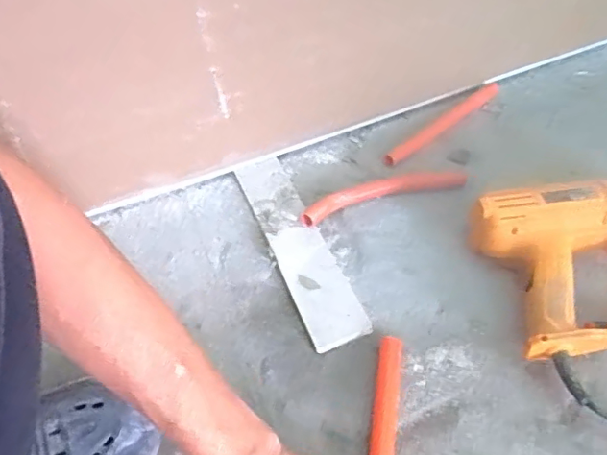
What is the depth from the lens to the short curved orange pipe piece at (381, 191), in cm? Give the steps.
Opposite edges: (300, 218), (463, 173)
Physical span across the view: about 20.9 cm
Span in pixels = sqrt((463 - 300)^2 + (218 - 173)^2) = 169 px
Focal length: about 540 px
Depth = focal length * physical span / span in pixels = 540 * 20.9 / 169 = 66.8 cm
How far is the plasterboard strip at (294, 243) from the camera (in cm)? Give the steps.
Opposite edges: (262, 159), (347, 342)
Physical span across the view: about 23.7 cm
Span in pixels = sqrt((347 - 262)^2 + (342 - 159)^2) = 202 px
Depth = focal length * physical span / span in pixels = 540 * 23.7 / 202 = 63.4 cm
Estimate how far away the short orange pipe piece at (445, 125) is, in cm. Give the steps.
Opposite edges: (385, 163), (498, 86)
Physical span across the view: about 19.1 cm
Span in pixels = sqrt((498 - 385)^2 + (163 - 86)^2) = 137 px
Depth = focal length * physical span / span in pixels = 540 * 19.1 / 137 = 75.3 cm
